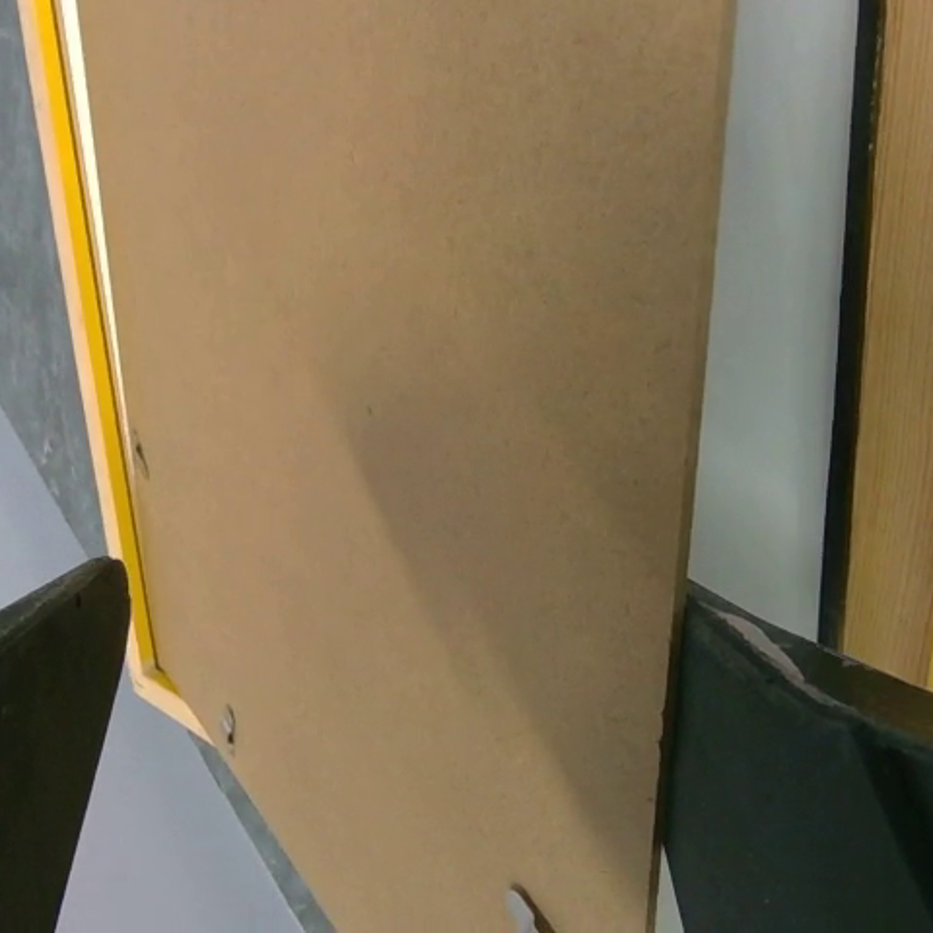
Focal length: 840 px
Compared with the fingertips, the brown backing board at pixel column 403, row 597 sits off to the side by 7mm right.
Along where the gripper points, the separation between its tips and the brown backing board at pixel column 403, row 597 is 10mm.
